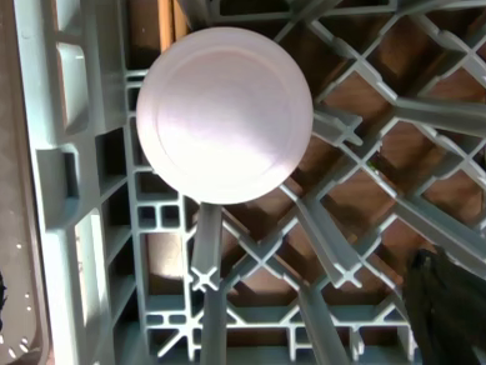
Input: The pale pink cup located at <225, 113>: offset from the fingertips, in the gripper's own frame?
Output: Right by 1.0 cm / up by 2.6 cm / forward by 4.7 cm
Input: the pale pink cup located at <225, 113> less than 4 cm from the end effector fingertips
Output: No
